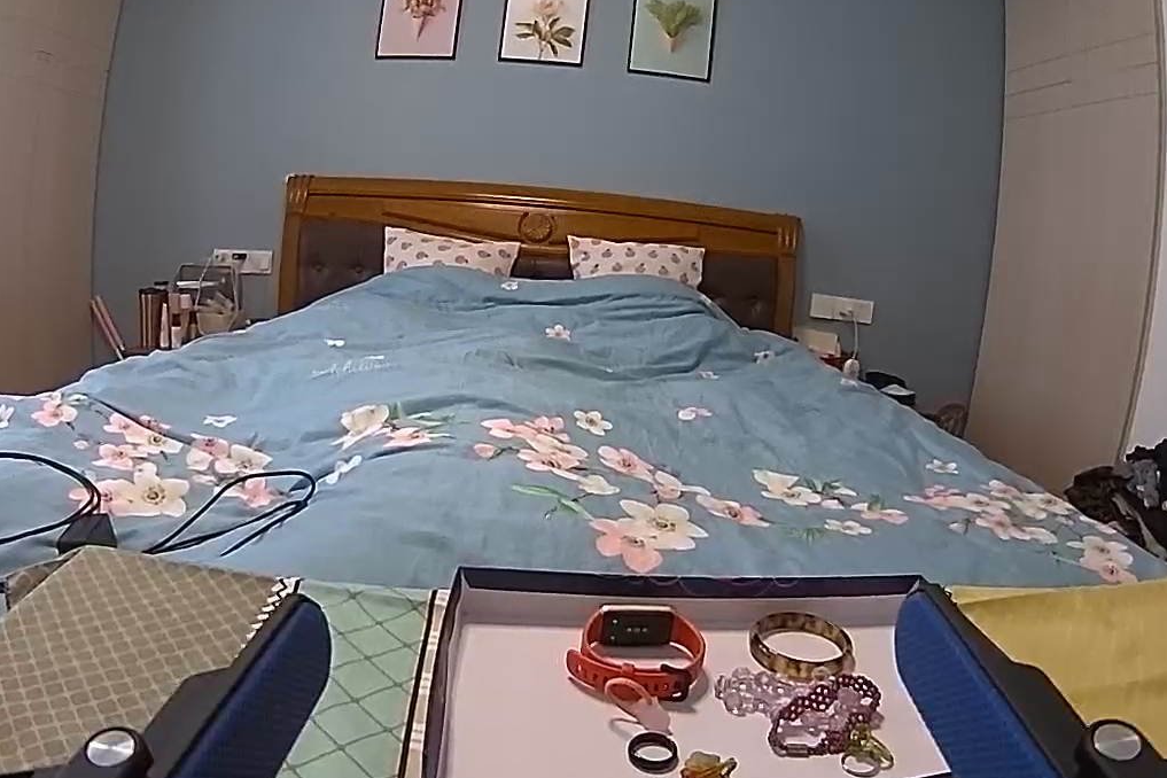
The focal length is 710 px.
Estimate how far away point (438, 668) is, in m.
0.297
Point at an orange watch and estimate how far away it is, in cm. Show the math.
Pixel: (619, 628)
Edge pixels: (580, 643), (703, 658)
Apparent span = sqrt((703 - 580)**2 + (658 - 643)**2) = 124 px
Physical span ~ 6.9 cm
Depth = focal length * physical span / apparent span = 710 * 6.9 / 124 = 39.5 cm
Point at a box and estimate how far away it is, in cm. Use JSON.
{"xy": [530, 772], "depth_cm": 27.1}
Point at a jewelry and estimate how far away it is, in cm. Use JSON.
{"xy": [798, 669], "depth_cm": 35.5}
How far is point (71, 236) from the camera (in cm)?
210.0
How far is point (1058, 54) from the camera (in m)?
1.986
